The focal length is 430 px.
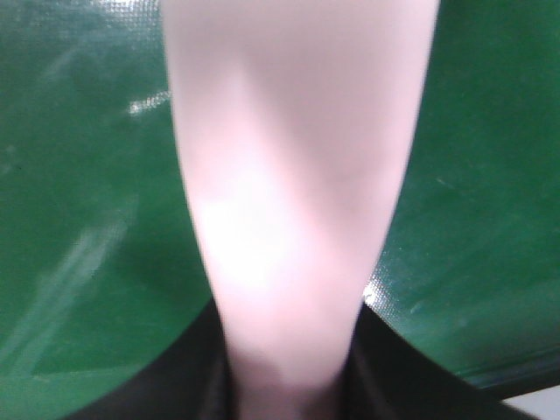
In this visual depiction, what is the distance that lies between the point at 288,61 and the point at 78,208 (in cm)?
10.1

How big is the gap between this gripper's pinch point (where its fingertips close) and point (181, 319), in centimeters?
6.2

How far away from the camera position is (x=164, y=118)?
0.420 feet

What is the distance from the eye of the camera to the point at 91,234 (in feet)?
0.476

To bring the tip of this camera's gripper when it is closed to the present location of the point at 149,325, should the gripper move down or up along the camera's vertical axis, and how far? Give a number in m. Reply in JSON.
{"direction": "down", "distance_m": 0.020}

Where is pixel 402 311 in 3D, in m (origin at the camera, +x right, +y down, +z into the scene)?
(0.048, 0.047, 0.172)

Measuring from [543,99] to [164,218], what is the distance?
0.126 meters

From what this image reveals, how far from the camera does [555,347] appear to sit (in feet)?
0.598

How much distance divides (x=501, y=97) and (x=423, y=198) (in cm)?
3.9

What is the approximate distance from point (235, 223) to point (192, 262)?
7.7 centimetres

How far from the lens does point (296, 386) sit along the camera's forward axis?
0.288 ft

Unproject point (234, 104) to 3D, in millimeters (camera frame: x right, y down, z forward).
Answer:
(-8, -16, 76)

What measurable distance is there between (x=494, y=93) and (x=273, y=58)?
92 millimetres

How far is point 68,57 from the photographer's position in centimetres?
11.8

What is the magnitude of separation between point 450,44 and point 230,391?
0.108m

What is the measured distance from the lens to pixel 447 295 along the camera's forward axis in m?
0.170

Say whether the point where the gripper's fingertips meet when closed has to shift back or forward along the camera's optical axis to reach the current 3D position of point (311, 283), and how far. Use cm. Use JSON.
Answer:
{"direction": "back", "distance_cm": 3.8}

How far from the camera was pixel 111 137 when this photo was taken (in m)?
0.130

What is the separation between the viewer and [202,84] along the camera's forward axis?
0.249ft

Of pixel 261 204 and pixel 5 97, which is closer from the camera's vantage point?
pixel 261 204

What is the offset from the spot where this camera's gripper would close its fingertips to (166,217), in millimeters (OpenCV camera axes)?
(-38, -23, 24)

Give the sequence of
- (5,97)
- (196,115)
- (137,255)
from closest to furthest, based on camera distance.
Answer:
(196,115) → (5,97) → (137,255)

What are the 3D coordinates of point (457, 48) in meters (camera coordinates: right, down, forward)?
(0.051, -0.042, 0.125)

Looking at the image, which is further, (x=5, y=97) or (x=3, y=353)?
(x=3, y=353)

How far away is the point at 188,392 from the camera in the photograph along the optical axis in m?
0.065

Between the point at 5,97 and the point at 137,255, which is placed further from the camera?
the point at 137,255

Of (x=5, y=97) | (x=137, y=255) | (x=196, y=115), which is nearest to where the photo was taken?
(x=196, y=115)
